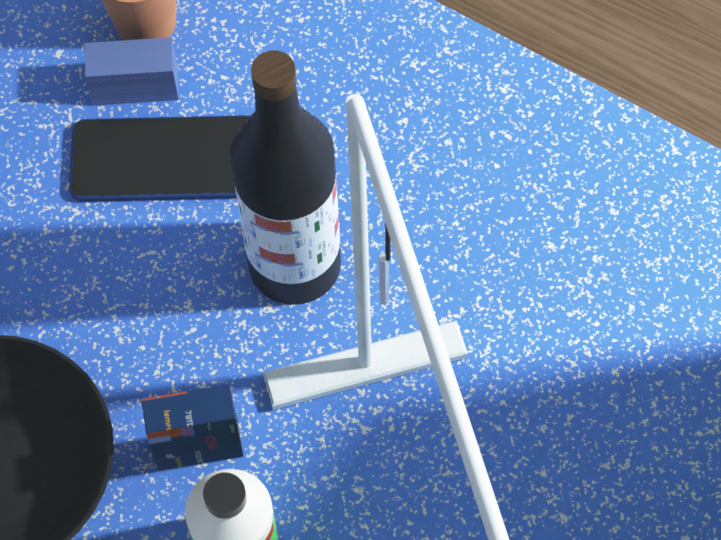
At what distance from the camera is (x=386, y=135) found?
1.617 m

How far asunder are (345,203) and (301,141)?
237mm

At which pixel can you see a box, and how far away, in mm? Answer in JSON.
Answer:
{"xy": [192, 427], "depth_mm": 1422}

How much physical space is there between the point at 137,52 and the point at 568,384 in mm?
453

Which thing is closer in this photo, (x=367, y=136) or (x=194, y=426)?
(x=367, y=136)

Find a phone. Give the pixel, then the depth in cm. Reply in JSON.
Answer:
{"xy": [153, 158], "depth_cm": 160.2}

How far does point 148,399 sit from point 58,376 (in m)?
0.102

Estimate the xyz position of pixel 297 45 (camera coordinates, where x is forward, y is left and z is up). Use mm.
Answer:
(1658, 55, 194)

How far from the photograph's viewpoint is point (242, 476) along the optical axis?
1.385 m

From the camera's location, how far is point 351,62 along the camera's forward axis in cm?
164.9

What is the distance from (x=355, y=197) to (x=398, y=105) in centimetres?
39.0

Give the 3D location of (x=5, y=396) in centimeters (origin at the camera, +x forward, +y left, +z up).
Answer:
(150.9, 27.9, -10.0)

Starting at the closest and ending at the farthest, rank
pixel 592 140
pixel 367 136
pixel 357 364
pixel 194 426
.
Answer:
1. pixel 367 136
2. pixel 194 426
3. pixel 357 364
4. pixel 592 140

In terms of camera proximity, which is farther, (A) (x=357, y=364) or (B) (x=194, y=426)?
(A) (x=357, y=364)

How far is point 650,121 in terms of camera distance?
1.619 m

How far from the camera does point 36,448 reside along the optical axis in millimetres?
1497

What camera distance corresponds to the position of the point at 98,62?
5.242 feet

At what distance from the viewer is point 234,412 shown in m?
1.422

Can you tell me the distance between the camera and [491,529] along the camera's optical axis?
1.030m
